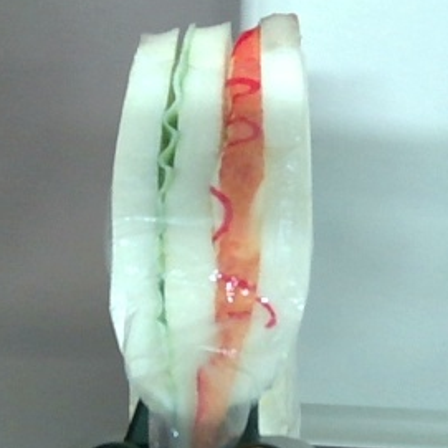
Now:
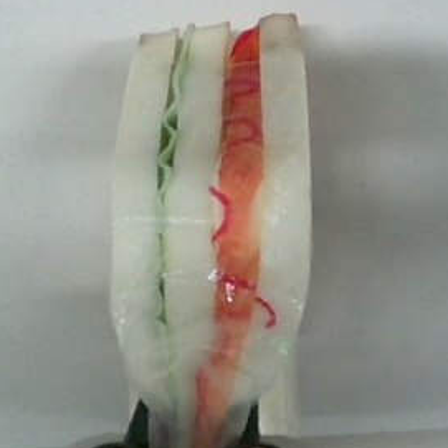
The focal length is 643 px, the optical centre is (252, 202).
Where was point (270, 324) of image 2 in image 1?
moved
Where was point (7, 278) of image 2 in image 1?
[432, 268]
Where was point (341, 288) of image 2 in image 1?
out of view
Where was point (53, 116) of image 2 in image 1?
out of view
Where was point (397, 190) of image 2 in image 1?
out of view
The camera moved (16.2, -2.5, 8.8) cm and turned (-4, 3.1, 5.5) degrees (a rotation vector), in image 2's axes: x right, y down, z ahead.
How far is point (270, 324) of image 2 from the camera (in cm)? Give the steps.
Same point in image 1: it moved, so can't triangulate
Estimated depth ≈ 13.1 cm
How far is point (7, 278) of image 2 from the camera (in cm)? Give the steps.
Same point in image 1: (432, 268)
Lens distortion: small
Corrected for the turn = (432, 268) rotated by (4, -3.1, -5.5) degrees = (398, 207)
Shift in x = 398 - 7 = 391 px
Pixels from centre = 398 - 252 = 146 px
Depth = (focal length * move right - pixels from centre * move ahead) / shift = (643 * 16.2 - 146 * 8.8) / 391 = (10416.6 - 1284.8) / 391 = 9131.8 / 391 = 23.4 cm
